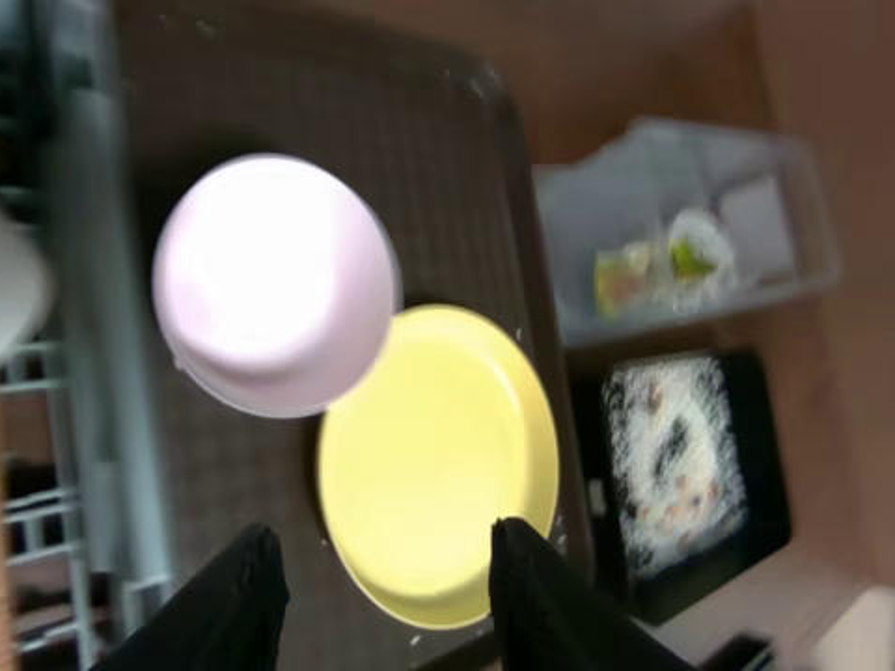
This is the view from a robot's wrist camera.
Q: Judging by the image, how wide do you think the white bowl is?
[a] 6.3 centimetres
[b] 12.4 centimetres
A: b
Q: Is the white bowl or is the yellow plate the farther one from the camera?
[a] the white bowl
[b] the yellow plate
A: b
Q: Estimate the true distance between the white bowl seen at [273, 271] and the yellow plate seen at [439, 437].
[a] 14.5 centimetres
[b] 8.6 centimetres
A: a
